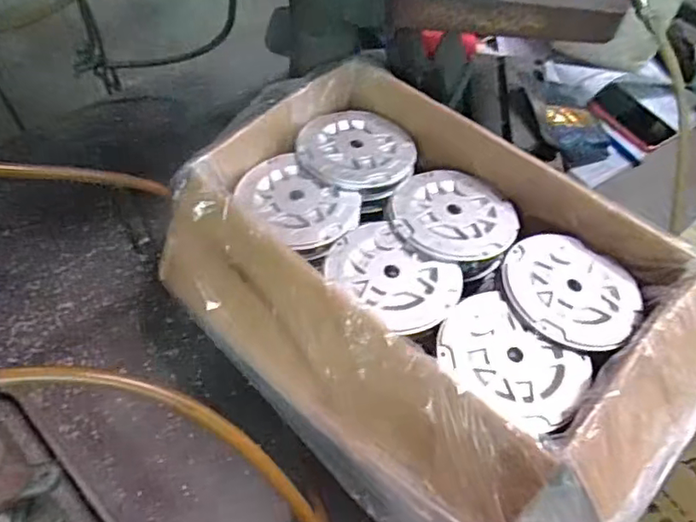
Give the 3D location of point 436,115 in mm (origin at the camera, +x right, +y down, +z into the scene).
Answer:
(105, -173, 685)

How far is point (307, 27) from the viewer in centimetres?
77.5

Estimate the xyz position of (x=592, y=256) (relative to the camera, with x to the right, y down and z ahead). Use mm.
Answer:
(254, -5, 598)

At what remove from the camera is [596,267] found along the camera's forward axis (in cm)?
59.0

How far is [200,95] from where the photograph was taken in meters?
1.017

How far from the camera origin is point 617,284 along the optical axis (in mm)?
578

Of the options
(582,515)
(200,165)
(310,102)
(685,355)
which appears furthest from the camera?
(310,102)

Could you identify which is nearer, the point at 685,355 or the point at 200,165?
the point at 685,355

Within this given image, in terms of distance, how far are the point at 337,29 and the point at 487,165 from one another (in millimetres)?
279

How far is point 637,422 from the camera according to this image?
48.3cm

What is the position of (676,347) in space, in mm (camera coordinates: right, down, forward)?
(294, 77, 514)

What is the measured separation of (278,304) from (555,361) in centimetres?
26.2

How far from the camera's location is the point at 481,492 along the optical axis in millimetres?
457

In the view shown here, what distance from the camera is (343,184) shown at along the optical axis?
2.092 ft

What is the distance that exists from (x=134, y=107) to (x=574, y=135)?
720 millimetres

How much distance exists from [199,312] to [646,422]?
0.426 meters

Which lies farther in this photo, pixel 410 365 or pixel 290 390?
pixel 290 390

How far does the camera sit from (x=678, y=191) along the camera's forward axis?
2.393 feet

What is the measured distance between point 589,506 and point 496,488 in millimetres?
75

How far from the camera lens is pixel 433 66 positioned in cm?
82.0

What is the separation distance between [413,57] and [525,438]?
0.582 meters

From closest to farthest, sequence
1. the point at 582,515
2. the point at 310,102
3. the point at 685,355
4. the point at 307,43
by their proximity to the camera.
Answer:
the point at 582,515, the point at 685,355, the point at 310,102, the point at 307,43

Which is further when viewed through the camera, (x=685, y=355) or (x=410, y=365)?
(x=685, y=355)
